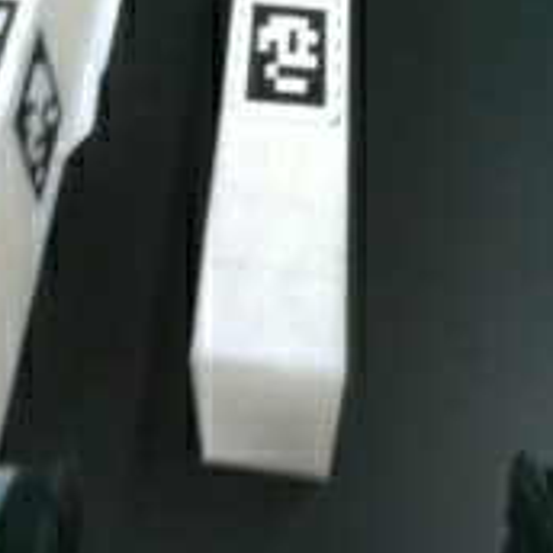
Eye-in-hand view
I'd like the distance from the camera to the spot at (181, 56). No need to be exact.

Depth: 0.17 m.

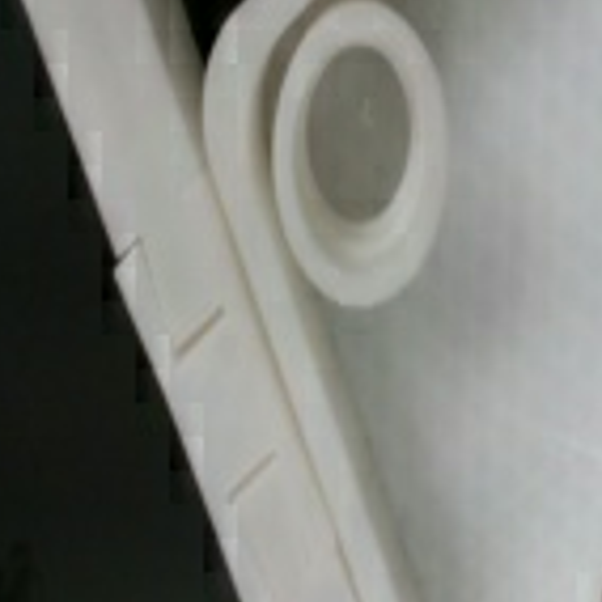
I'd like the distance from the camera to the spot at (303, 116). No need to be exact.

Depth: 0.13 m.

